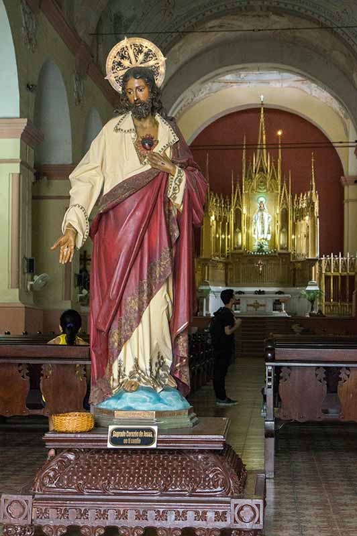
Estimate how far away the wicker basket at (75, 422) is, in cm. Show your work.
Edge pixels: (50, 421), (94, 420)
True size ≈ 22.6 cm
Size in pixels = √((94 - 50)² + (421 - 420)²) = 44 px
Focal length ≈ 820 px
Distance from the camera = focal length × true size / size in pixels = 820 × 22.6 / 44 = 421.2 cm
